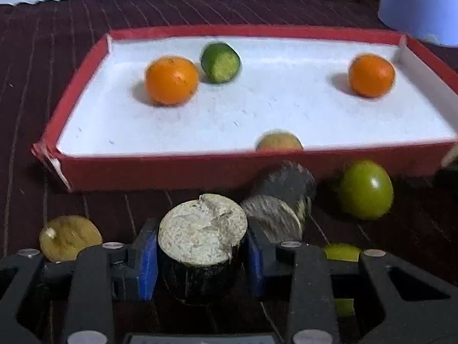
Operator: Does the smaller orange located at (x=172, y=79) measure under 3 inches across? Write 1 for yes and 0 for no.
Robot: 1
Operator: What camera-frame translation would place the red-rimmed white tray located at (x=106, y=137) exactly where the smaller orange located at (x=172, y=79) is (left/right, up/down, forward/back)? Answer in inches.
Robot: Right by 1.8 inches, up by 1.7 inches, forward by 0.8 inches
